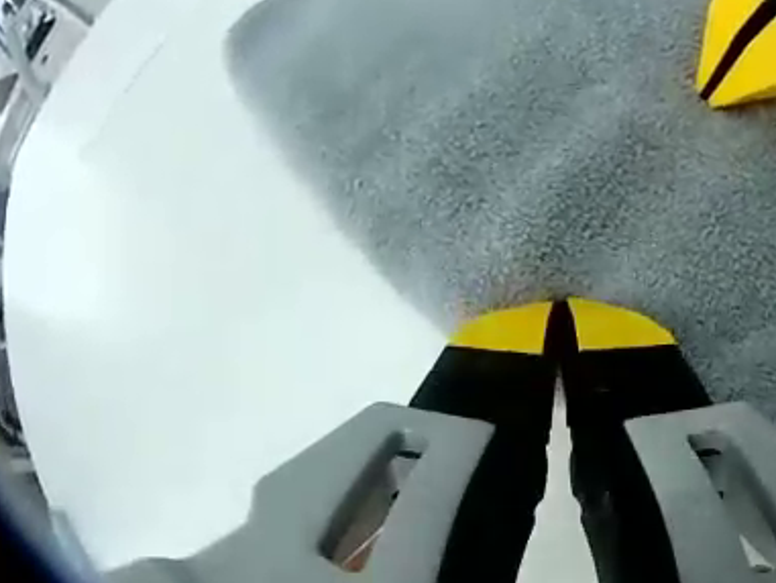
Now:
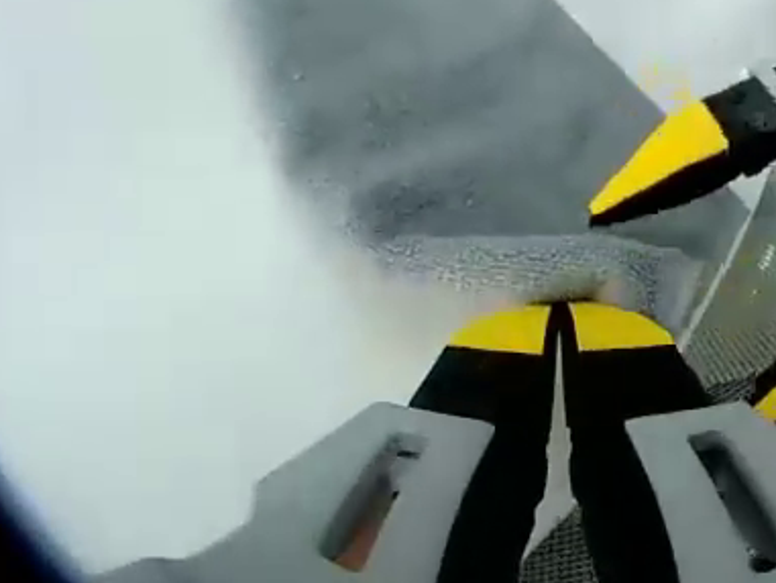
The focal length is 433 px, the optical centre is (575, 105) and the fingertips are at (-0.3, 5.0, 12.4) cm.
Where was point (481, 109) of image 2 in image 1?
[565, 98]
